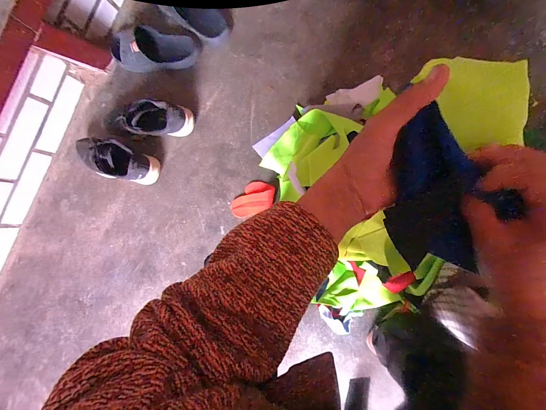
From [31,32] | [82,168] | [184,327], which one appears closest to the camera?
[184,327]

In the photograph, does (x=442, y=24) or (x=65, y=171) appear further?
(x=65, y=171)

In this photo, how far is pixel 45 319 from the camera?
2.656ft

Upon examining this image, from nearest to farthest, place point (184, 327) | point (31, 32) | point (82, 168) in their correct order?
point (184, 327) < point (31, 32) < point (82, 168)

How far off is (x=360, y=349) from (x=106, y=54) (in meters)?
1.121

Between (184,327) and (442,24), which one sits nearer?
(184,327)

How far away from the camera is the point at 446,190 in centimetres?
23.0

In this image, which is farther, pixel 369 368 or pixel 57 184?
pixel 57 184

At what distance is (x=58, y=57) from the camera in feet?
2.380

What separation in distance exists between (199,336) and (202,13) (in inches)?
34.07

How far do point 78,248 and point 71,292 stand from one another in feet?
0.434

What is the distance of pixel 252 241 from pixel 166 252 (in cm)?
61.5

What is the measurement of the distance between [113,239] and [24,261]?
1.009 feet

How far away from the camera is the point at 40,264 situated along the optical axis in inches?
32.17

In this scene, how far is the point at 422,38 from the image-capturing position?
67.4cm

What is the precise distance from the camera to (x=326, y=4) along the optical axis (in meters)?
0.719

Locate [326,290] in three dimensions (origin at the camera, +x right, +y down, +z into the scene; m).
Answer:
(0.136, 0.219, 0.681)

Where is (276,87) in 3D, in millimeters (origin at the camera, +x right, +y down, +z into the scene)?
(11, -331, 752)

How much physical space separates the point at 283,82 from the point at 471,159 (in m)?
0.630

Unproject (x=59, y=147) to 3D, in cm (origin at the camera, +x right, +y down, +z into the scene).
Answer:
(-66.2, -17.8, 82.7)

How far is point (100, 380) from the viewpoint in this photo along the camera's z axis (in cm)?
18.2

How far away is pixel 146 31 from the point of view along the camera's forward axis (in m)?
0.753

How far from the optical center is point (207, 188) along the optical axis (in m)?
0.764
